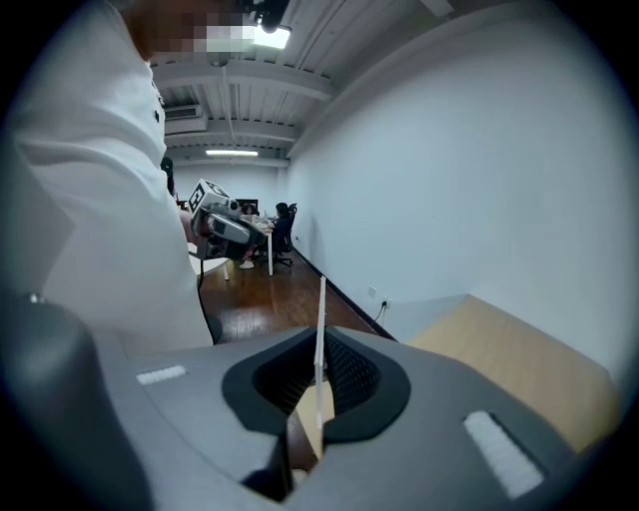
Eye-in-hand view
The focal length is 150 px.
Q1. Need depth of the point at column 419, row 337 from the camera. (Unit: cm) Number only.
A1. 38.8

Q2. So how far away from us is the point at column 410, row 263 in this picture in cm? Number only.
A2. 99.1

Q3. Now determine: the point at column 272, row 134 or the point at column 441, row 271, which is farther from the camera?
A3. point at column 272, row 134

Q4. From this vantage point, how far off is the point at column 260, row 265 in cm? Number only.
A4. 269.6

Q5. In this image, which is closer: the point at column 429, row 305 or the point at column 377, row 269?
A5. point at column 429, row 305

